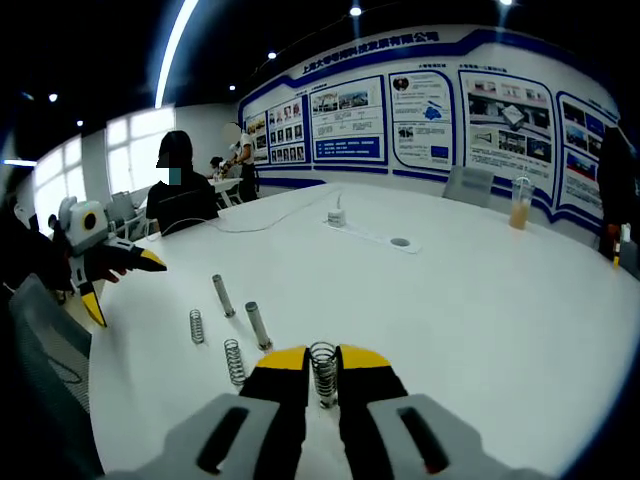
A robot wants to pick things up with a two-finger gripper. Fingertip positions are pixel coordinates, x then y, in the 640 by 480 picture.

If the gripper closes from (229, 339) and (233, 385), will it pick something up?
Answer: Yes

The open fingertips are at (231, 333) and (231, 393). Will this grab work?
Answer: Yes

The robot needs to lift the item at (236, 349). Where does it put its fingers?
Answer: [[229, 337], [233, 386]]

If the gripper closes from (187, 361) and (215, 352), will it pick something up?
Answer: No

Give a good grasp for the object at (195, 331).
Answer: [[185, 331], [209, 323]]

